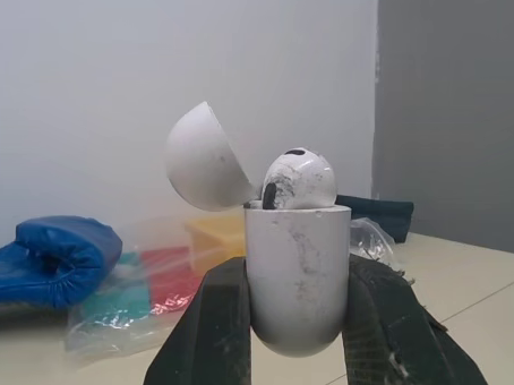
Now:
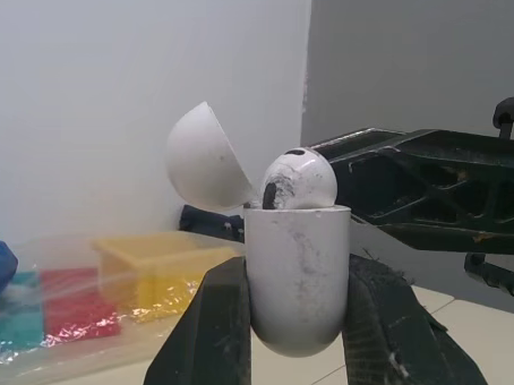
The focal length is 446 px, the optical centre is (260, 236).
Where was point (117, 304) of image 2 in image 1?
hidden
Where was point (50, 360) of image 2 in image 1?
[159, 326]
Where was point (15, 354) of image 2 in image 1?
[130, 321]
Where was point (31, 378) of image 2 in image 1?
[144, 341]
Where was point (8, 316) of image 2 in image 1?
[119, 290]
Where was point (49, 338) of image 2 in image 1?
[157, 306]
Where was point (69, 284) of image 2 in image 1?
[168, 261]
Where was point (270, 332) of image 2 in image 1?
on the gripper
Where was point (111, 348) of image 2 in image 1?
hidden
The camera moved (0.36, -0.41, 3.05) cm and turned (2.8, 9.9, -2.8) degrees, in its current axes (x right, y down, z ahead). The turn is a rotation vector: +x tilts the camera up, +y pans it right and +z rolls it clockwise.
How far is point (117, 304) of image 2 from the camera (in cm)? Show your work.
In image 1: hidden, so can't triangulate
Depth by eye ≈ 47.0 cm
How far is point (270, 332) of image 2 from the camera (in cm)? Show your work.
In image 1: it moves with the camera, so can't triangulate
Depth by eye ≈ 8.4 cm
